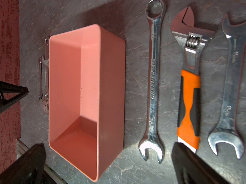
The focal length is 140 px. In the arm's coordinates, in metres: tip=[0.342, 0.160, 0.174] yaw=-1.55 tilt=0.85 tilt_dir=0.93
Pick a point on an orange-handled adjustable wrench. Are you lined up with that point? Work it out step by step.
Orange-handled adjustable wrench: at (188, 89)
Going straight down, the gripper lands at: (177, 110)
Error right in the picture: about 0.019 m
Error up in the picture: about 0.033 m
Picture right, in the arm's axes = (cos(yaw), sin(yaw)) = (cos(-1.55), sin(-1.55)) = (0.021, -1.000)
Picture up, in the arm's axes = (-sin(yaw), cos(yaw)) = (1.000, 0.021)
Move = error right * picture right + error up * picture up = 0.019 * (0.021, -1.000) + 0.033 * (1.000, 0.021) = (0.033, -0.018) m
Goal = tip + move = (0.342, 0.160) + (0.033, -0.018) = (0.375, 0.142) m
Distance to move = sqrt(0.033^2 + (-0.018)^2) = 0.038 m
Lined up (within 0.02 m)? 0.038 >= 0.02, so no
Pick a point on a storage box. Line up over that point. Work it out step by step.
Storage box: at (67, 81)
Going straight down, the gripper lands at: (177, 110)
Error right in the picture: about -0.230 m
Error up in the picture: about 0.039 m
Picture right, in the arm's axes = (cos(yaw), sin(yaw)) = (cos(-1.55), sin(-1.55)) = (0.021, -1.000)
Picture up, in the arm's axes = (-sin(yaw), cos(yaw)) = (1.000, 0.021)
Move = error right * picture right + error up * picture up = -0.230 * (0.021, -1.000) + 0.039 * (1.000, 0.021) = (0.034, 0.231) m
Goal = tip + move = (0.342, 0.160) + (0.034, 0.231) = (0.376, 0.391) m
Distance to move = sqrt(0.034^2 + 0.231^2) = 0.233 m
Lined up before moving (within 0.02 m)? 0.233 >= 0.02, so no
